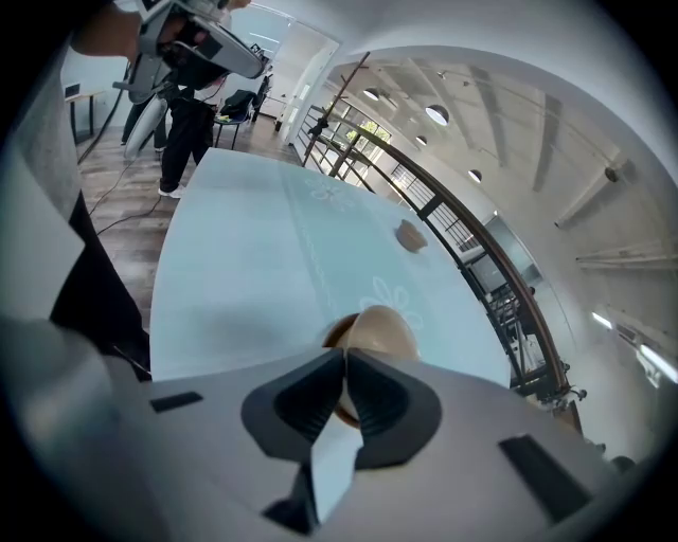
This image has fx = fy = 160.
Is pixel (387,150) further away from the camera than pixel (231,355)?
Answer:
Yep.
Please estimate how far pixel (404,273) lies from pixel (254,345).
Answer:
13.4 inches.
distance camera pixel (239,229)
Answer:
8.1 inches.
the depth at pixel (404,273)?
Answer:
14.8 inches.
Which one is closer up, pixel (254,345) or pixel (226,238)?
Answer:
Pixel (254,345).
